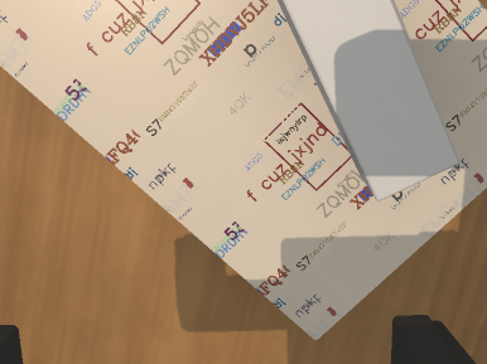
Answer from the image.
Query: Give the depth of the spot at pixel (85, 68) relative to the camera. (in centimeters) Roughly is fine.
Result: About 21 cm from the camera.
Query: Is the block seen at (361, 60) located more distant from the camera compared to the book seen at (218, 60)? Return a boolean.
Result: false
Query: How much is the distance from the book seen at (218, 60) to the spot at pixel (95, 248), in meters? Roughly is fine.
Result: It comes to 0.09 m.
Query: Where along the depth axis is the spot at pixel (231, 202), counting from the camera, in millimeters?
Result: About 227 mm from the camera.
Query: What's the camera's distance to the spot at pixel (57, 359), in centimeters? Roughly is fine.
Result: The camera is 26 cm from the spot at pixel (57, 359).
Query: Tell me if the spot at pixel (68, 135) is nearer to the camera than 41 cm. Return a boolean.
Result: true
